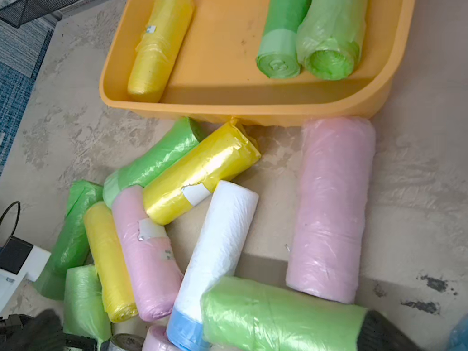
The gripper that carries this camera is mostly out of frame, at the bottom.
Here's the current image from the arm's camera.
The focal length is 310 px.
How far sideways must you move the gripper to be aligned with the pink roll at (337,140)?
I'd say 100 mm to the right.

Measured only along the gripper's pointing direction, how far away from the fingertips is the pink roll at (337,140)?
About 164 mm, forward only.

